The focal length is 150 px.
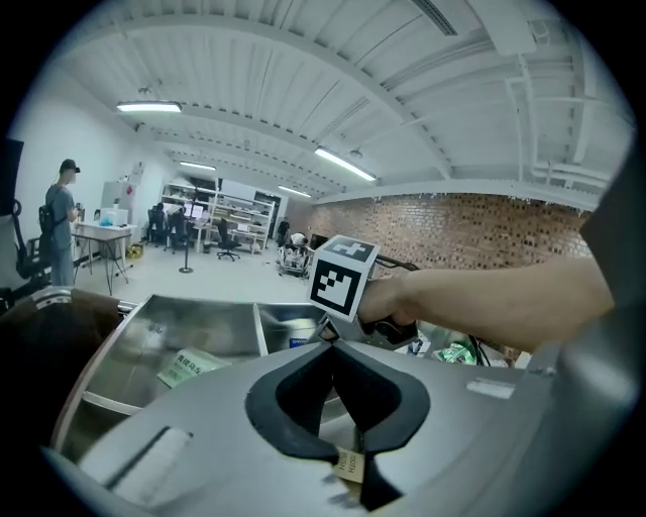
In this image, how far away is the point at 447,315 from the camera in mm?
122

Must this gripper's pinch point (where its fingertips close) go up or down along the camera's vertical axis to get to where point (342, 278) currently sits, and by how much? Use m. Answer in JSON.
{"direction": "up", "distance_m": 0.033}

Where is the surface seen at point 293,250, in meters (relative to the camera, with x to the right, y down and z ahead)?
(-0.826, -0.221, 3.925)

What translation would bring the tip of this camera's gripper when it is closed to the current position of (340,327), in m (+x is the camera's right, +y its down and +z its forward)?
(0.013, 0.035, 0.077)

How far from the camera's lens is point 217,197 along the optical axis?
3.687m

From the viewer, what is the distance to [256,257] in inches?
174.09

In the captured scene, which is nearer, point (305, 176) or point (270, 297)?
point (270, 297)

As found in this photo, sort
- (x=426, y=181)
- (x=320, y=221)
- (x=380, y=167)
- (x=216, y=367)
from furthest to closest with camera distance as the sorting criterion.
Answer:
1. (x=320, y=221)
2. (x=380, y=167)
3. (x=426, y=181)
4. (x=216, y=367)

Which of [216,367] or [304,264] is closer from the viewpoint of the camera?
[216,367]

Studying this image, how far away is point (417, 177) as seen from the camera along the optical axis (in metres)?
2.315

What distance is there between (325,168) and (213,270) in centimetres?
336.2

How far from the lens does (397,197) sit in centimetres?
267.1

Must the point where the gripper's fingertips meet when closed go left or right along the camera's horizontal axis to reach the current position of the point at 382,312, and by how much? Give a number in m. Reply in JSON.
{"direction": "right", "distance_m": 0.060}

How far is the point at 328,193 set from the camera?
173.15 inches

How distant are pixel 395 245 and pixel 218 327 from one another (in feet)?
9.300

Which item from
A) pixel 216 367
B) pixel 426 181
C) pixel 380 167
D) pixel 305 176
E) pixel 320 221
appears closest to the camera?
pixel 216 367

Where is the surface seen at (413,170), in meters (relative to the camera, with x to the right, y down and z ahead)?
(1.597, -1.613, 2.290)

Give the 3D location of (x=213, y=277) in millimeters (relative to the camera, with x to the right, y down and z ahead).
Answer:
(-2082, 334, 2471)

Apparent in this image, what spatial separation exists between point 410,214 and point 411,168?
0.848m

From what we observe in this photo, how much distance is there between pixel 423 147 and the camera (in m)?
1.474

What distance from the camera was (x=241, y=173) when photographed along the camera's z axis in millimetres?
3779

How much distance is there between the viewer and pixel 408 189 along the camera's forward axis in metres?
2.448

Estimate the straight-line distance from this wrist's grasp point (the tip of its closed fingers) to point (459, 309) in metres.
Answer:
0.120

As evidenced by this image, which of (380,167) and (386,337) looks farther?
(380,167)

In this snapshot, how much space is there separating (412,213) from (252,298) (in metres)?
3.042

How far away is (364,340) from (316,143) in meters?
3.122

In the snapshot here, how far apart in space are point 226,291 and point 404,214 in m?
3.328
